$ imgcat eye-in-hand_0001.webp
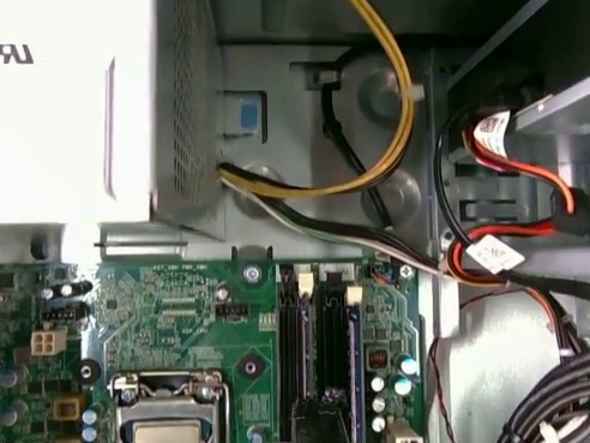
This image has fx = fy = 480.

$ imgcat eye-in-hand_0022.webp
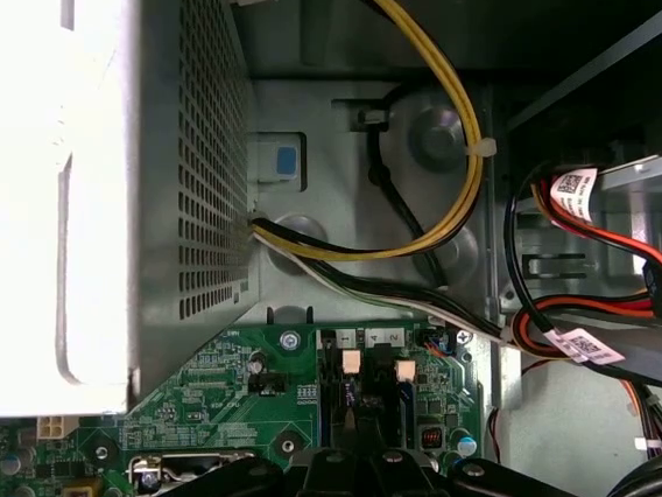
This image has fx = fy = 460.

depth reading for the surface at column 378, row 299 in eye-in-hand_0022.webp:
19 centimeters
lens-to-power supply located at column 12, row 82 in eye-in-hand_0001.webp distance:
8 centimeters
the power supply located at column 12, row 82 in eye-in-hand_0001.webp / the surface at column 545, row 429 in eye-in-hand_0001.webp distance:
20 centimeters
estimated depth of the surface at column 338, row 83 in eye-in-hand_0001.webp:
24 centimeters
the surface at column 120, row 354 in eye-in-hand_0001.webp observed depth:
22 centimeters
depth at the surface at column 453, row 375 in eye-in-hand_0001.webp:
24 centimeters
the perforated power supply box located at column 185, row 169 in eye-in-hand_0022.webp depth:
7 centimeters
